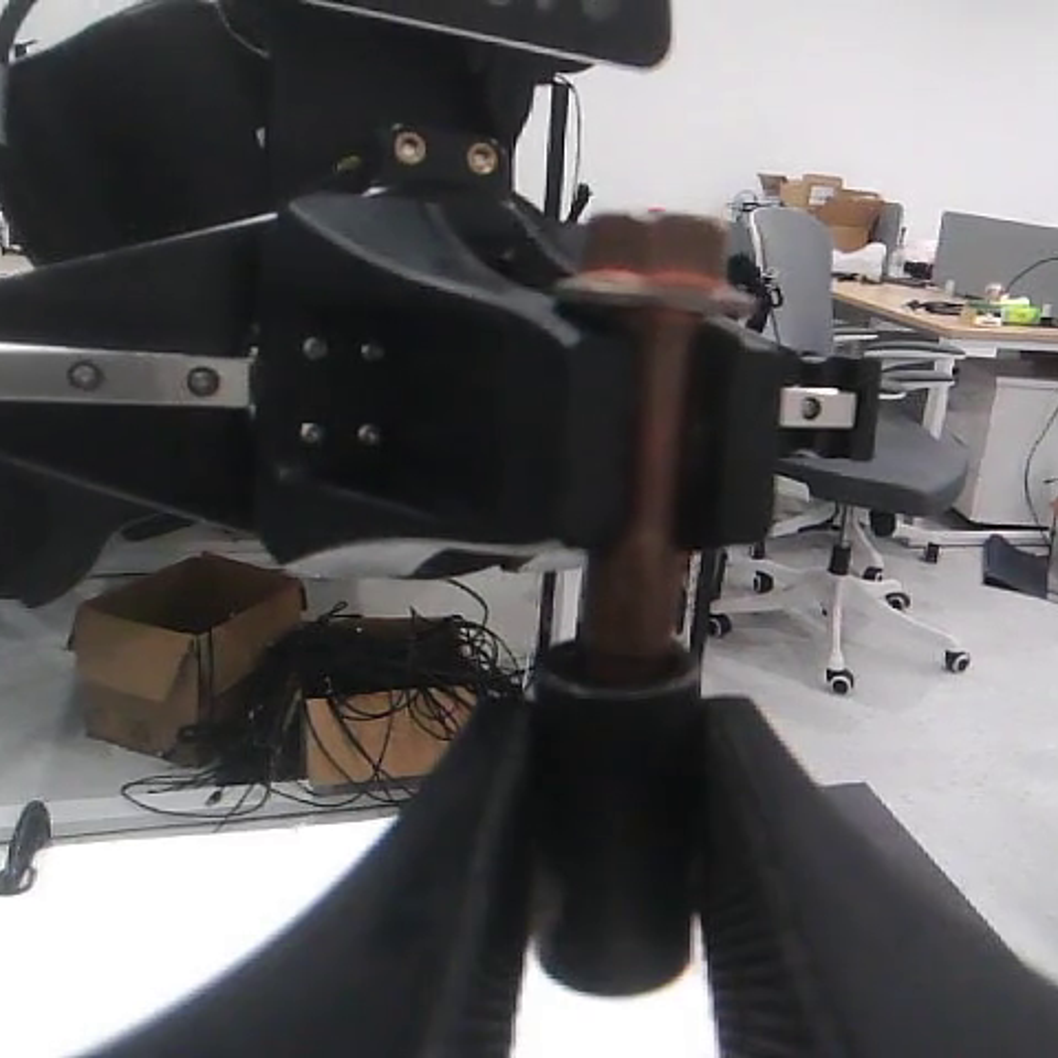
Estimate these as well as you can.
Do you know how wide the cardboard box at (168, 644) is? 0.33 metres
